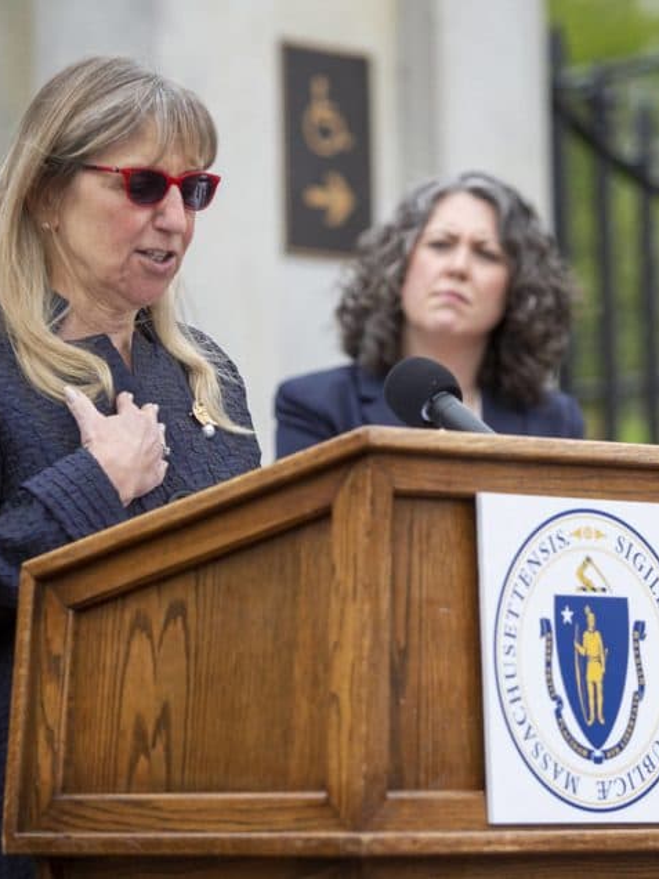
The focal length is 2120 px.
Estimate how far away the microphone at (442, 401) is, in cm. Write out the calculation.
Edge pixels: (387, 376), (494, 432)
True size across the line of sight ≈ 16.0 cm
Size in pixels = √((494 - 387)² + (432 - 376)²) = 121 px
Distance = focal length · true size / size in pixels = 2120 · 16.0 / 121 = 280.3 cm
